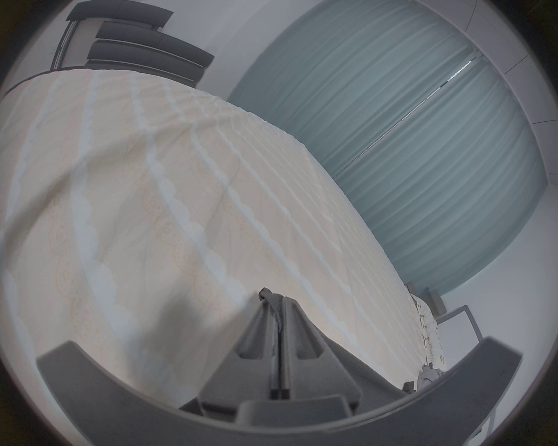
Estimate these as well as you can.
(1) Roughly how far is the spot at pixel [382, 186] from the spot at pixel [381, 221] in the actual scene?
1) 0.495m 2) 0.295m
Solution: 2
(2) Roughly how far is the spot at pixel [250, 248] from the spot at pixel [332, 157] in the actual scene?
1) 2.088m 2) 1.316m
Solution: 2
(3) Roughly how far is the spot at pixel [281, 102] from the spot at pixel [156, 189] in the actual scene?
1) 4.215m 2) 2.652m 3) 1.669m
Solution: 3
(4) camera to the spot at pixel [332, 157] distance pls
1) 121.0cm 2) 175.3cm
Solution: 1
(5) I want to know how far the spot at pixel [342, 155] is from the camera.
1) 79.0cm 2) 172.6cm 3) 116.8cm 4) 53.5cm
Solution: 3
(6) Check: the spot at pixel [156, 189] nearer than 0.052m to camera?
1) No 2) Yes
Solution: 1
